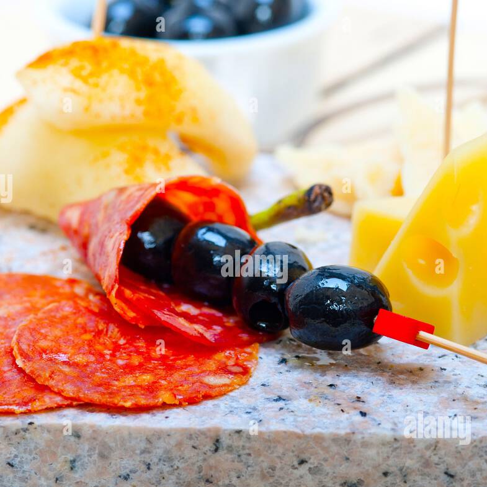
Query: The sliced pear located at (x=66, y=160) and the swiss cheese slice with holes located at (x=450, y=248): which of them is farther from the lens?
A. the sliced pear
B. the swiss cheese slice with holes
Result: A.
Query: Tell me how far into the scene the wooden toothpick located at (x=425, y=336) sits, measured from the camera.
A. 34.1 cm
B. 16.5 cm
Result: A.
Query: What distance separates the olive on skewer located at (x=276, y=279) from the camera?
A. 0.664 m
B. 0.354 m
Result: B.
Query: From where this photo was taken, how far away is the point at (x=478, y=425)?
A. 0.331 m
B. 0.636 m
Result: A.
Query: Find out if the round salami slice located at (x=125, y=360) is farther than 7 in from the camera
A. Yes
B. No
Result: A.
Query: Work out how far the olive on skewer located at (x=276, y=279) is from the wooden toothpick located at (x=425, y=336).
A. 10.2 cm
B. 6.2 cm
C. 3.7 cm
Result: C.
